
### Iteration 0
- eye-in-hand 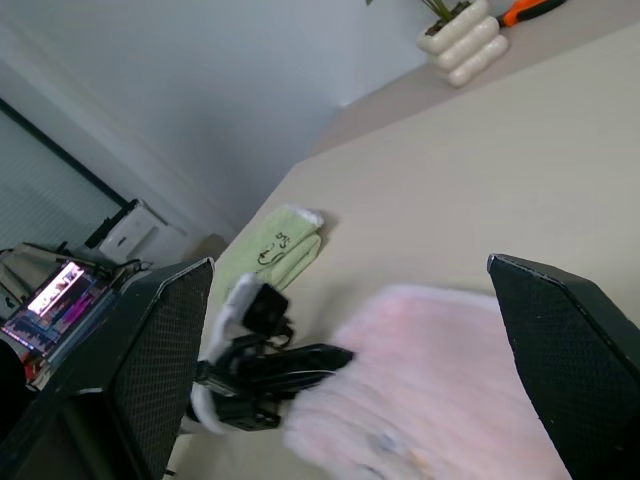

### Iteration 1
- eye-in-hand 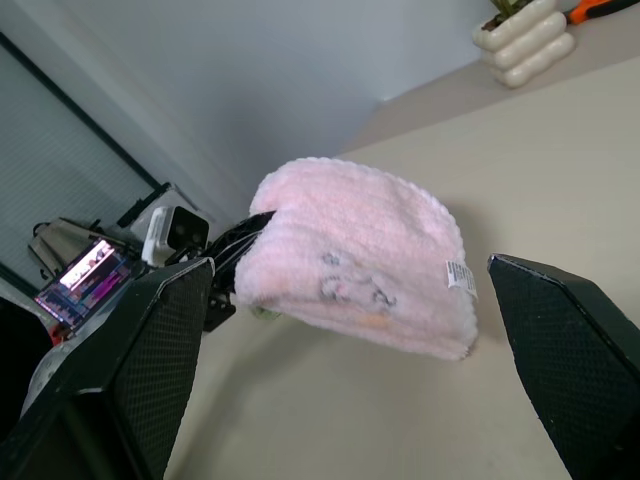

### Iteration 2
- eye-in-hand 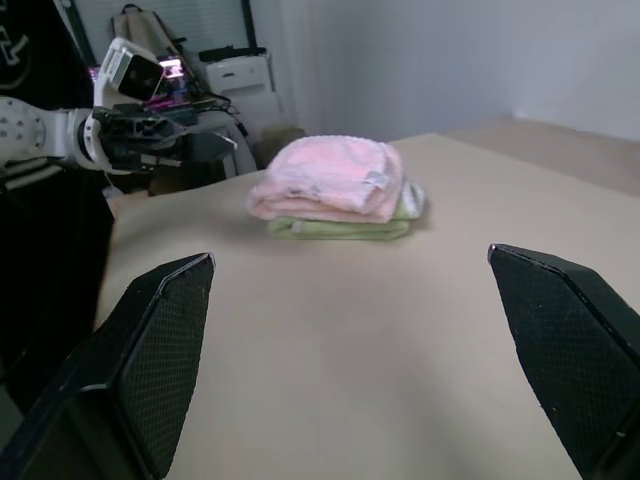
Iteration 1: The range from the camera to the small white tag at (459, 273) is 10.1 inches.
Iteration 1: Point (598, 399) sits 2.5 inches from the camera.
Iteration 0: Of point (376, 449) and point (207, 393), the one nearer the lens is point (376, 449).
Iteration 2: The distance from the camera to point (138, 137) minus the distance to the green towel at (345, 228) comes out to -2.8 inches.
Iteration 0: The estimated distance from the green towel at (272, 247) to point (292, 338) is 5.6 inches.
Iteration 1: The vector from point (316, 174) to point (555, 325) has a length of 8.6 inches.
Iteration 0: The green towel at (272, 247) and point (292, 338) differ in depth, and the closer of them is point (292, 338).
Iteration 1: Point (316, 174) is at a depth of 10.9 inches.
